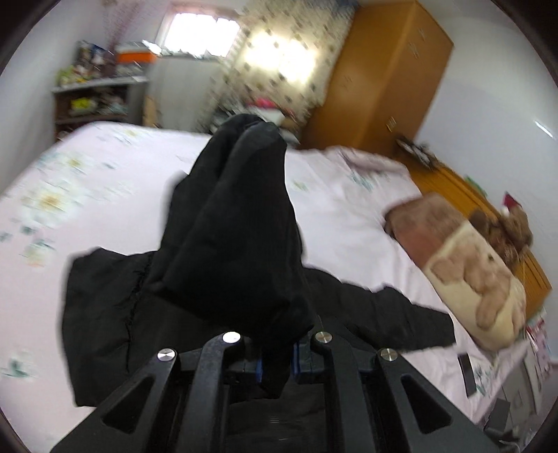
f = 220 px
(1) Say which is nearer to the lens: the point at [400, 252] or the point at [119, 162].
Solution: the point at [119, 162]
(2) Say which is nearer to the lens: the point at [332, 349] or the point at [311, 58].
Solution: the point at [332, 349]
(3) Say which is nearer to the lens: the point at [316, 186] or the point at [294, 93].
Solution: the point at [316, 186]
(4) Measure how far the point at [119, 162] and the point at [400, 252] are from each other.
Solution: 95.7 cm
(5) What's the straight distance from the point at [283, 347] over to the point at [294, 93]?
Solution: 190.2 cm
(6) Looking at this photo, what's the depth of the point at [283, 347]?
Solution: 8.1 cm
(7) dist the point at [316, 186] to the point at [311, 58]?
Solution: 136.4 cm
